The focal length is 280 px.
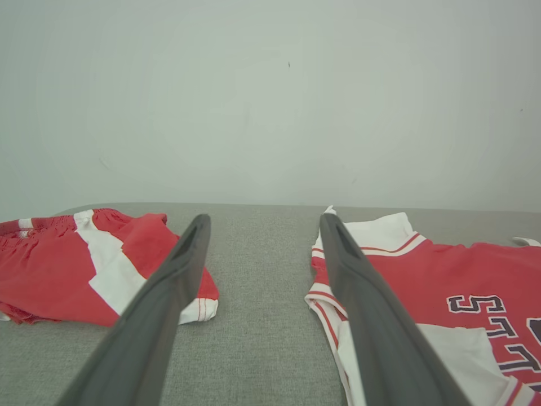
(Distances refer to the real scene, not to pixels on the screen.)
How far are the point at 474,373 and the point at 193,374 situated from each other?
8.41 inches

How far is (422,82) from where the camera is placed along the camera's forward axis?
59.3 cm

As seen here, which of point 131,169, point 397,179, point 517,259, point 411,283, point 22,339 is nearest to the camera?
point 22,339

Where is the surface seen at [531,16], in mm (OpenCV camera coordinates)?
(565, -403, 558)

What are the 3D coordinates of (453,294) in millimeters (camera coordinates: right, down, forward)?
(196, 98, 296)

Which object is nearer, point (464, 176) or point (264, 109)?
point (264, 109)

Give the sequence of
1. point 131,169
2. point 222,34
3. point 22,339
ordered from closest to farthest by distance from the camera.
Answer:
point 22,339, point 222,34, point 131,169

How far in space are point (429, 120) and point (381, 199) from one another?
21.3 cm

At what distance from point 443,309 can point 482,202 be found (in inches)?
23.97

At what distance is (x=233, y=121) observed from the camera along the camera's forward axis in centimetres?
58.9

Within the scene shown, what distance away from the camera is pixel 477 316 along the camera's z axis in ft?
0.898

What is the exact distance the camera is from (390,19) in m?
0.538

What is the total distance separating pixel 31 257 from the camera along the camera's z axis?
28.2cm

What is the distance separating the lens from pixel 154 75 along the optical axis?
53.8cm

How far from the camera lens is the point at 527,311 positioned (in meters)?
0.283

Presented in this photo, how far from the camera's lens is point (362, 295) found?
0.236ft

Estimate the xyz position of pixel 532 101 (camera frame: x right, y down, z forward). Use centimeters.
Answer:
(62.2, -24.0, 63.3)

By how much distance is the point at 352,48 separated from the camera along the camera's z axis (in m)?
0.553

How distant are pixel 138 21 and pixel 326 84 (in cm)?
39.4

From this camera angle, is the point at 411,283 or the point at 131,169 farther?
the point at 131,169

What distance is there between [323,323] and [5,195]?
78.1cm

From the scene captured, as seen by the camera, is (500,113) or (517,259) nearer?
(517,259)

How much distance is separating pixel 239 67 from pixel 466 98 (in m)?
0.516
